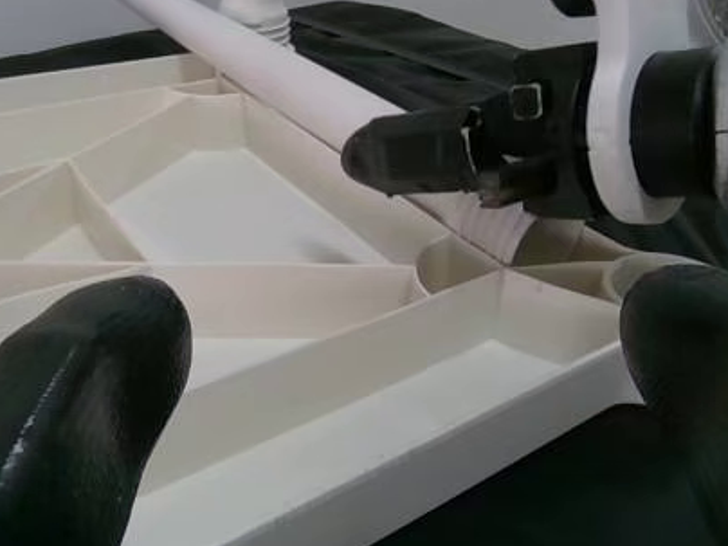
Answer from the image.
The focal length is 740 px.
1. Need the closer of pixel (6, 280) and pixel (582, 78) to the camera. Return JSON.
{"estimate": "pixel (582, 78)"}
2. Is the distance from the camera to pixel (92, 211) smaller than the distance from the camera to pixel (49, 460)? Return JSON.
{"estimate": false}
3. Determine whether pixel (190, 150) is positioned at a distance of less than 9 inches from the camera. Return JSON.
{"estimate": false}
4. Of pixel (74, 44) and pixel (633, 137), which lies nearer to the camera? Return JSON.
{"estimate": "pixel (633, 137)"}
